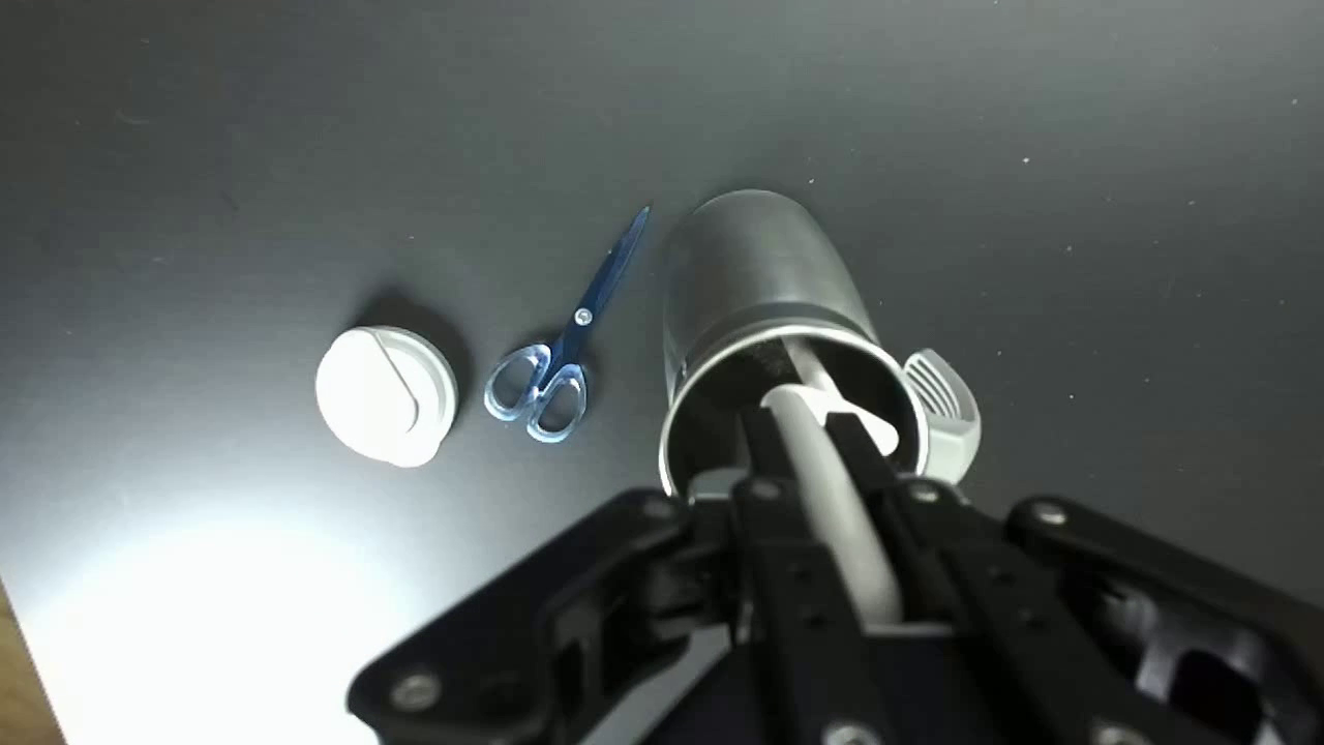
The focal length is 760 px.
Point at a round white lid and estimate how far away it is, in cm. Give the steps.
Pixel: (388, 394)
Edges: (321, 360), (450, 424)
Size in pixels = √((450 - 321)² + (424 - 360)²) = 144 px
Real size ≈ 8.7 cm
Depth = focal length × real size / size in pixels = 760 × 8.7 / 144 = 45.9 cm
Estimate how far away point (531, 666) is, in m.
0.088
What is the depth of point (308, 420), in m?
0.500
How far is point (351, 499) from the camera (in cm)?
51.9
